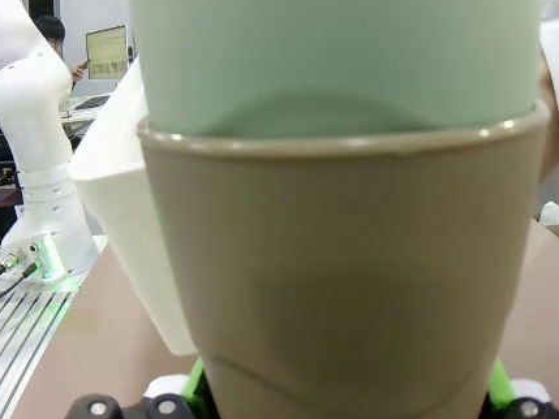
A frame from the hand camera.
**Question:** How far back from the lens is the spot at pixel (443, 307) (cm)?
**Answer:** 6.8

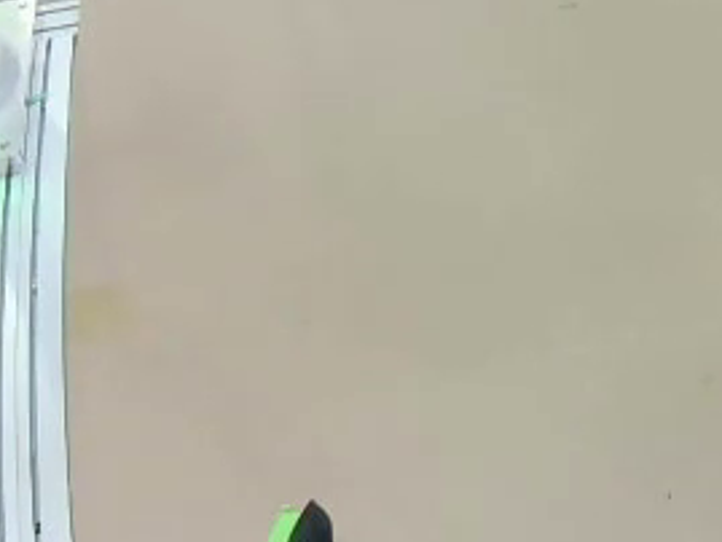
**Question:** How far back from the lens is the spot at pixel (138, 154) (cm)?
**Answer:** 70.7

